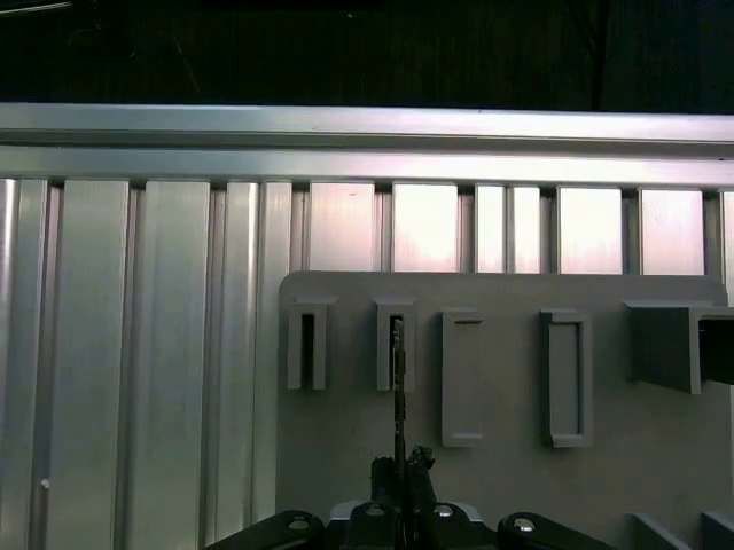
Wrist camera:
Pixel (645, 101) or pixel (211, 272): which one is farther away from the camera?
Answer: pixel (645, 101)
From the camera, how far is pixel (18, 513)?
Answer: 0.208 m
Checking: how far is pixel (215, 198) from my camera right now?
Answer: 0.219 m
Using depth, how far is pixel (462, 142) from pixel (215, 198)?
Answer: 0.122 m
